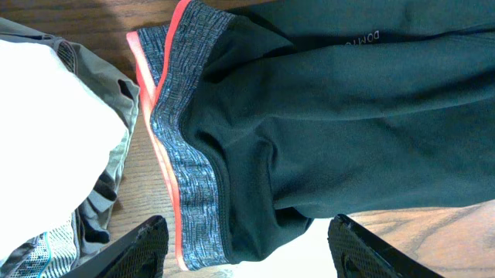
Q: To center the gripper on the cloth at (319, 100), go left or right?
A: Right
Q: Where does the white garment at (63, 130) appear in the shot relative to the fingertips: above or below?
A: Above
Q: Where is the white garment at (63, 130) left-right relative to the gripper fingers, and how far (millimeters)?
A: 100 mm to the left
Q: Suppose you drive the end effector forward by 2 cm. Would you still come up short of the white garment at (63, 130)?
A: Yes
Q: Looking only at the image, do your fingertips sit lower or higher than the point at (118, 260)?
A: Higher
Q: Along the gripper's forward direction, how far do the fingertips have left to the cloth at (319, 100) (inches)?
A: Around 5.0 in
